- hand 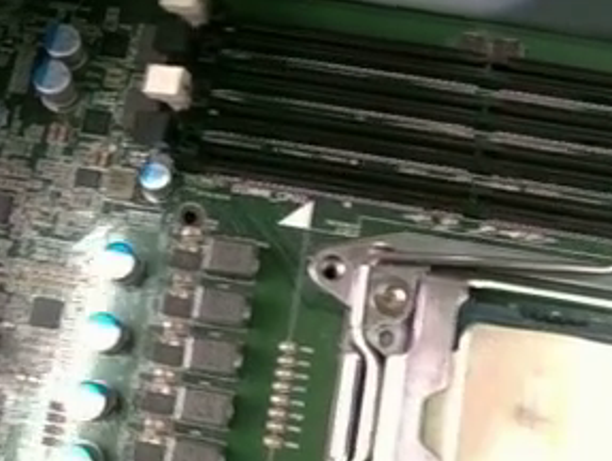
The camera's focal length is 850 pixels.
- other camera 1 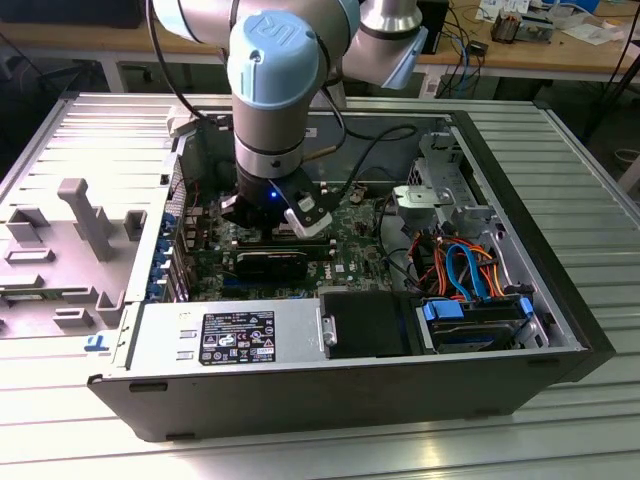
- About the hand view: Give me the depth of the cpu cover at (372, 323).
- Approx. 176 mm
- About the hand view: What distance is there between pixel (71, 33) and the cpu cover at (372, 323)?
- Approx. 91 mm
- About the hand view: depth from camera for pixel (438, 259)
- Approx. 180 mm
